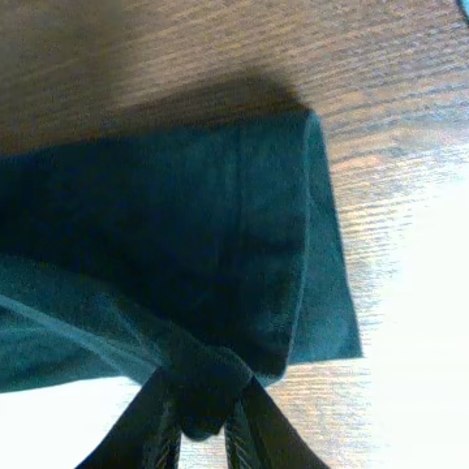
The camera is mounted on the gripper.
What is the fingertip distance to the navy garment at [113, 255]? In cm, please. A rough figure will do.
12
